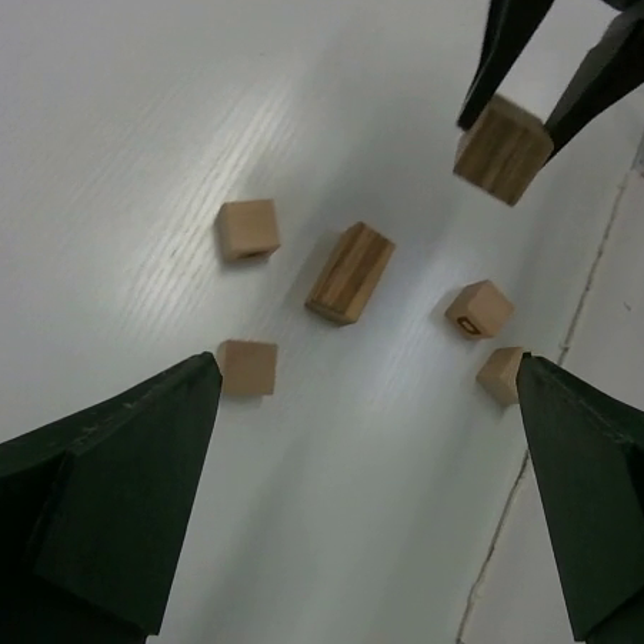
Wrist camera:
Sliding the small cube at x=247, y=364 over to the wood block at x=507, y=144 would move it in the image in this vertical direction: up.
Left/right direction to push the wood block at x=507, y=144 to the small cube at x=247, y=364: left.
